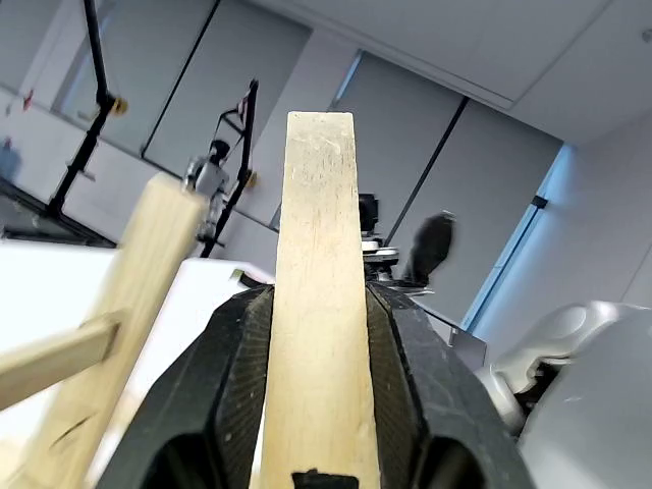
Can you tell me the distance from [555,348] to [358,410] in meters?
0.256

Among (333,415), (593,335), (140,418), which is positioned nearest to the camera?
(140,418)

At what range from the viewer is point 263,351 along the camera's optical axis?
8.2 cm

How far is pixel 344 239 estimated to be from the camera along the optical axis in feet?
0.343

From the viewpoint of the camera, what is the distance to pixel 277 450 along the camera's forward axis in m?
0.079

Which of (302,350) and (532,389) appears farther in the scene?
(532,389)

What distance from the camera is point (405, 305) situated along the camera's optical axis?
8.2 cm

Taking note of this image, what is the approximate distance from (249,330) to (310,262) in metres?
0.036

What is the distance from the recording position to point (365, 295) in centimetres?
9.6

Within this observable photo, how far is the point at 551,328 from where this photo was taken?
27.6cm

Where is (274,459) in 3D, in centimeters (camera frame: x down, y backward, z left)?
(4.9, -7.9, 1.3)

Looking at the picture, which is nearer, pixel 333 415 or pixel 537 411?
pixel 333 415

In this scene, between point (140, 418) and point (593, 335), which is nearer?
point (140, 418)

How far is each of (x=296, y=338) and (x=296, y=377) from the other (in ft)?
0.035

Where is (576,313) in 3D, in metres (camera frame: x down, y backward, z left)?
(0.039, -0.263, -0.212)

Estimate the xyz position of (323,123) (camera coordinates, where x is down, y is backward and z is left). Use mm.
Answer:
(-61, -132, 1)

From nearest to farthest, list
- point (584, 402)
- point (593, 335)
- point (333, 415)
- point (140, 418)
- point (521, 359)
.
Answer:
1. point (140, 418)
2. point (333, 415)
3. point (584, 402)
4. point (593, 335)
5. point (521, 359)

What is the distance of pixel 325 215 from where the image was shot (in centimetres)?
11.0

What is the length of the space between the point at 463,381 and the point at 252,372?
0.045 metres

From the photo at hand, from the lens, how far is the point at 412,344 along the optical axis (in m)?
0.065

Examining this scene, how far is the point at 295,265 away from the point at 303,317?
18 mm

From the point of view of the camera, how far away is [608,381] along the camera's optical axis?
0.177 meters

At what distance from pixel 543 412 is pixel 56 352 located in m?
0.274
